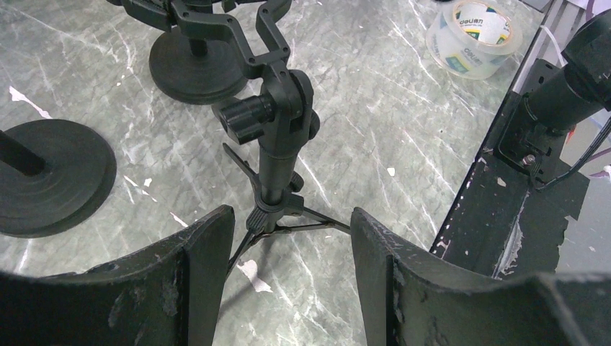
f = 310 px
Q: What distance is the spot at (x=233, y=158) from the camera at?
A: 30.6 cm or so.
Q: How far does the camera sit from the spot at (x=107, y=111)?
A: Depth: 31.3 cm.
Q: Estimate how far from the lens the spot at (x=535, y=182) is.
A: 34.9 cm or so.
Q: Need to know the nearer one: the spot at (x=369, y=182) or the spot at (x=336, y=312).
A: That would be the spot at (x=336, y=312).
